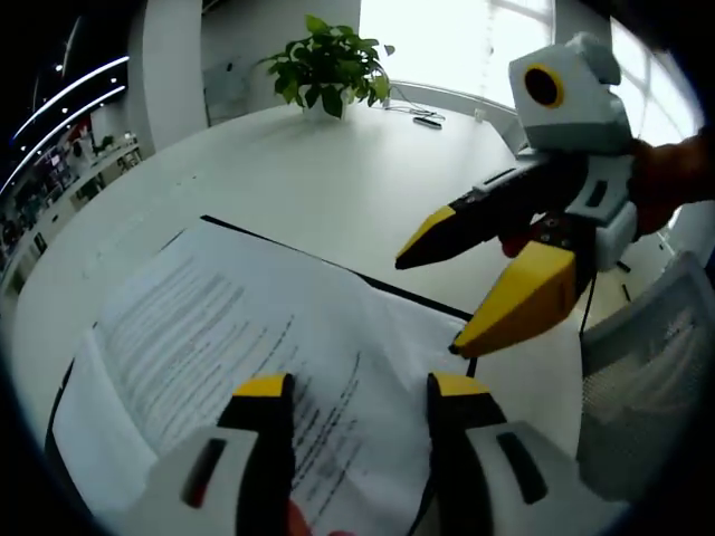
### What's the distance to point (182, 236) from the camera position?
~20.5 centimetres

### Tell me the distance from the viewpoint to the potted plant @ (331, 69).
~47.0 centimetres

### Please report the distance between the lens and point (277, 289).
~16.2 centimetres

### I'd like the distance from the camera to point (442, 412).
~7.6 centimetres

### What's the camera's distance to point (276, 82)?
~53.1 centimetres

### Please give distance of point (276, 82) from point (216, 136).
~26.3 centimetres

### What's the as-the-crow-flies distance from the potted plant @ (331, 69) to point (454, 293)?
~65.2 centimetres

